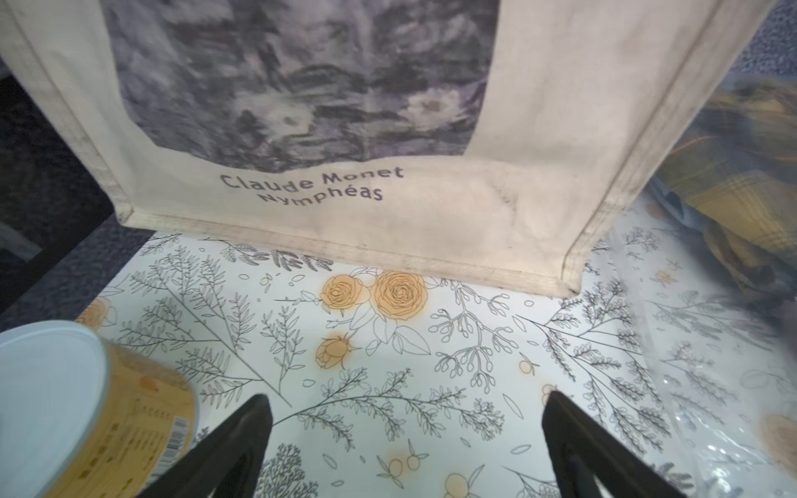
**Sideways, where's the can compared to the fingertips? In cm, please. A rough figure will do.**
left by 11 cm

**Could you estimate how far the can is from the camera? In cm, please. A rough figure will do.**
10 cm

